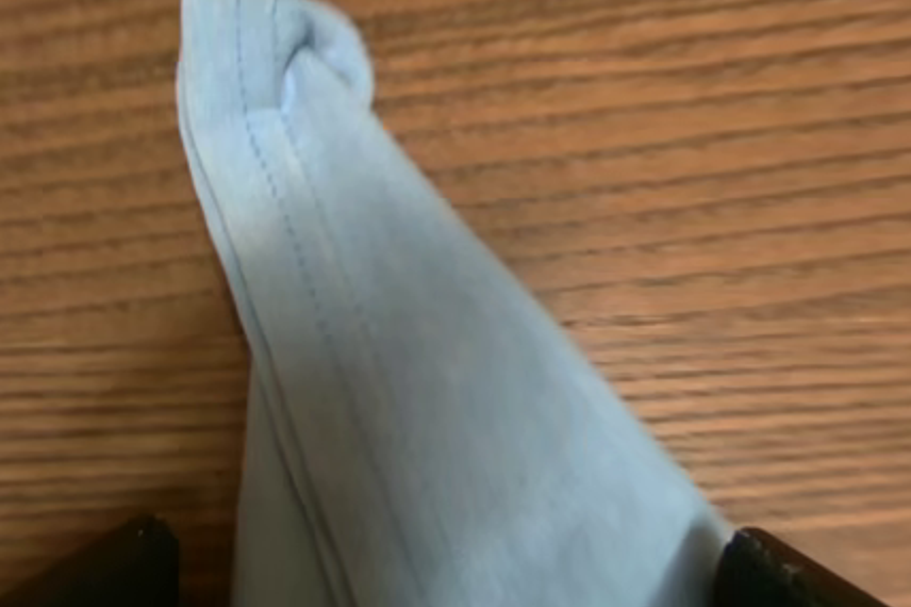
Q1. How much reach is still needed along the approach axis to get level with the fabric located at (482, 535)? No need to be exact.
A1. around 1 centimetre

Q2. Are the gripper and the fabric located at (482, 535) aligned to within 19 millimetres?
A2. yes

